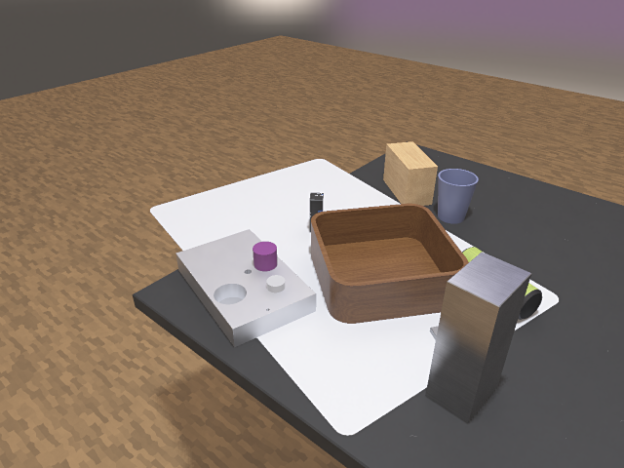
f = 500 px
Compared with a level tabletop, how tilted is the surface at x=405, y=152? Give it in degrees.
0
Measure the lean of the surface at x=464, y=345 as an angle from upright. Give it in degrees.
0
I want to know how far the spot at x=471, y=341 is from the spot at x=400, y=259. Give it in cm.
33.6
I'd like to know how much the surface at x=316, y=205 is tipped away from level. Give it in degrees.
88
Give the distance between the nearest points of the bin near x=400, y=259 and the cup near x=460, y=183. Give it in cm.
7.8
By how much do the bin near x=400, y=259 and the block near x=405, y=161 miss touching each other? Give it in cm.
10.8
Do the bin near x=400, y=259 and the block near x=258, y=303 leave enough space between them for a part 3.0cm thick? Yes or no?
No.
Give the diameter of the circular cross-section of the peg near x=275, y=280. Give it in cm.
2.7
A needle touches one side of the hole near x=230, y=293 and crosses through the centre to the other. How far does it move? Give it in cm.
4.8
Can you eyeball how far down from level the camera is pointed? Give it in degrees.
33
